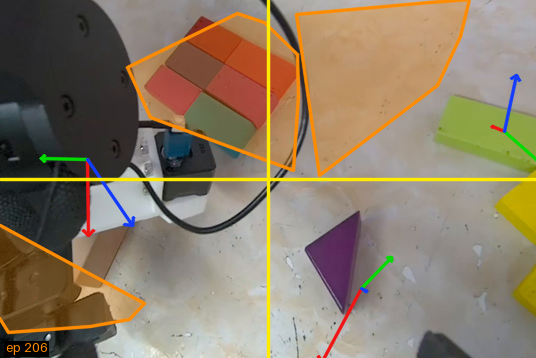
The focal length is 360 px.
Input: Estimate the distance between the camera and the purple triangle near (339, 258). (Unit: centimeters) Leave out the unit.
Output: 21.7
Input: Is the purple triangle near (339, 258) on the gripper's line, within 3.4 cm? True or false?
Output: False.
